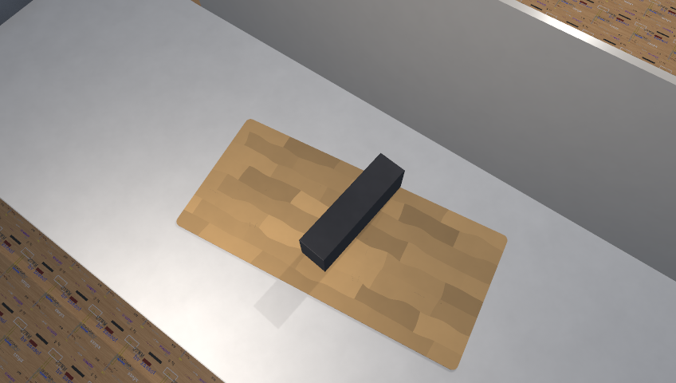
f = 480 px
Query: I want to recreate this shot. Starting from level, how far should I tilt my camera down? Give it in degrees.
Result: 66
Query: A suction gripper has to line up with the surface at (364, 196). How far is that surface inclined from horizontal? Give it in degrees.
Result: 0
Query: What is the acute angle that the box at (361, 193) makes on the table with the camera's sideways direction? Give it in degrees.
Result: 49
